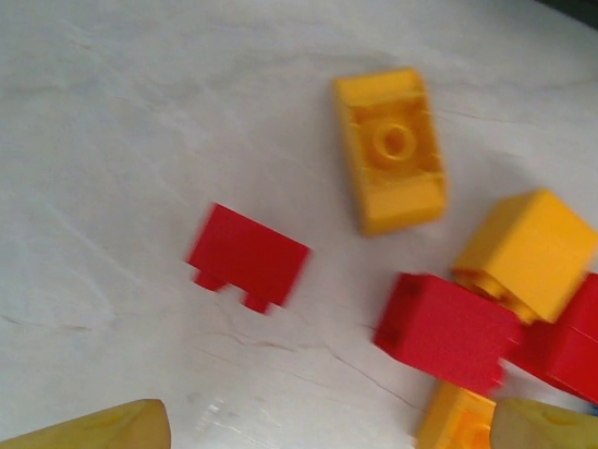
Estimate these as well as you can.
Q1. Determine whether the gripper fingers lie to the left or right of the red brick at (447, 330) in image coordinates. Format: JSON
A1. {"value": "left"}

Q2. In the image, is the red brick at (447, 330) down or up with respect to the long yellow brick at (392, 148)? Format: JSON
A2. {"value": "down"}

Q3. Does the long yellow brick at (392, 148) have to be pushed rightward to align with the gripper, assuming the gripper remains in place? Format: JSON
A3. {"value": false}

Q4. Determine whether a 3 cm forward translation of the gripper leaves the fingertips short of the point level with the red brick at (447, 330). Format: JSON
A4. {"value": true}

